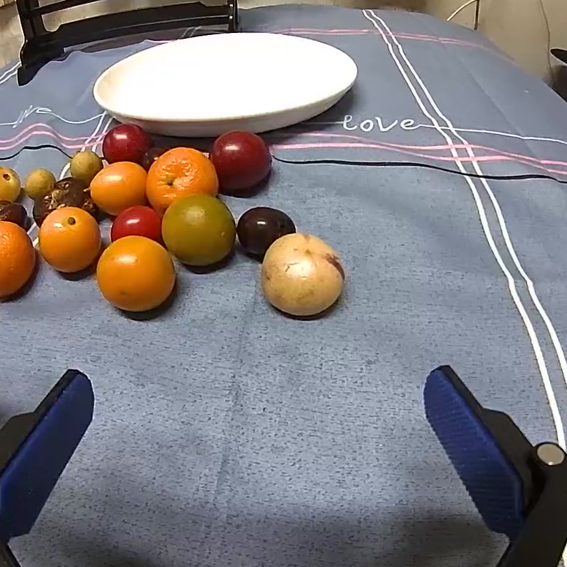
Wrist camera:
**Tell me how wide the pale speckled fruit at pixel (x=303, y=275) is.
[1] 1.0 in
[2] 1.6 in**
[2] 1.6 in

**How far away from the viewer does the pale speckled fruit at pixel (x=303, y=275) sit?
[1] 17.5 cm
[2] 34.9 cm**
[1] 17.5 cm

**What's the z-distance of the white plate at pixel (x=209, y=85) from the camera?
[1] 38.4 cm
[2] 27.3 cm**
[1] 38.4 cm

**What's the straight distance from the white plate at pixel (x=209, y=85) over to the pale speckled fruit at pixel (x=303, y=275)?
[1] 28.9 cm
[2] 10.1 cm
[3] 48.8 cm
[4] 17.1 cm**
[1] 28.9 cm

